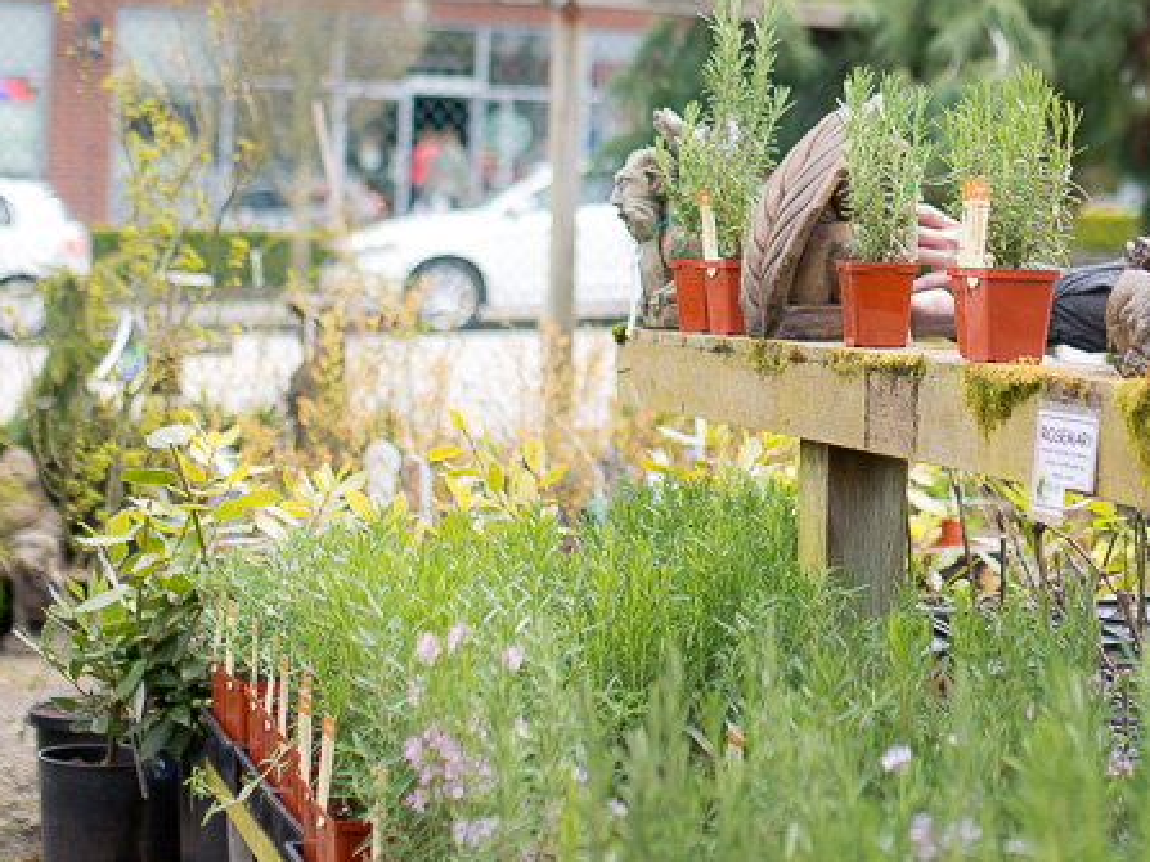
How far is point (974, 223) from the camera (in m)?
2.396
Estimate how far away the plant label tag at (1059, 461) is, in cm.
211.3
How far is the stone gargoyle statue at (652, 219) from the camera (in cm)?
336.5
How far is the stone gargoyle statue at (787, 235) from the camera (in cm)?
282.4
